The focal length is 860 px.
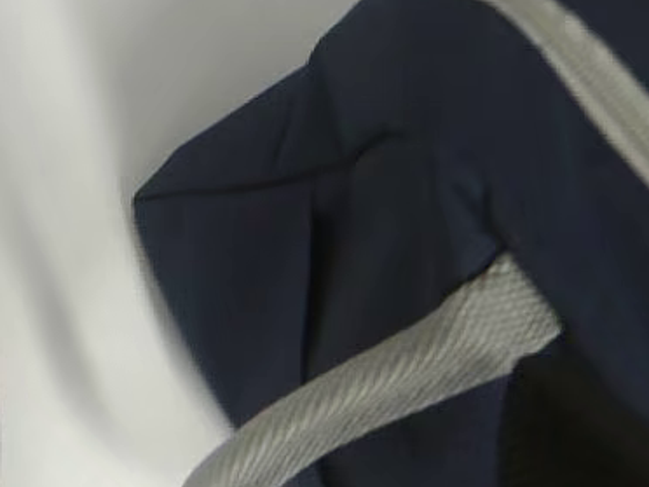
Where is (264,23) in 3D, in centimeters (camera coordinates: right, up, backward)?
(-2.7, 9.8, -38.2)

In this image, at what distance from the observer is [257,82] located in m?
0.378

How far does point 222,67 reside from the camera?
0.373 meters

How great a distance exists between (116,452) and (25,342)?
59 mm

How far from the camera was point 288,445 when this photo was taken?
0.186 meters

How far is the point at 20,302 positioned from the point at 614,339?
241 millimetres

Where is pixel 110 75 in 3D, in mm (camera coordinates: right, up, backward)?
(-90, 71, -355)

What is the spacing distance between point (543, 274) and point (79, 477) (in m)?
0.237

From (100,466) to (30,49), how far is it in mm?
173

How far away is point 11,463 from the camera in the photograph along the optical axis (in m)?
0.334

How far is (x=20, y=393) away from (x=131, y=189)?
0.095m

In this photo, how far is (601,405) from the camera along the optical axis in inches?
4.21

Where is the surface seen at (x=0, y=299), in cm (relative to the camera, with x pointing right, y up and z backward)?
(-13.0, -2.2, -33.5)

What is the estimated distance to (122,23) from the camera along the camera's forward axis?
357 millimetres

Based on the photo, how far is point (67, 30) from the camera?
1.143ft

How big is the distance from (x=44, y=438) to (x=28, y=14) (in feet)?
0.567

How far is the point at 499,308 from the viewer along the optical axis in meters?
0.176

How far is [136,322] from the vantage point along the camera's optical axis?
0.355m
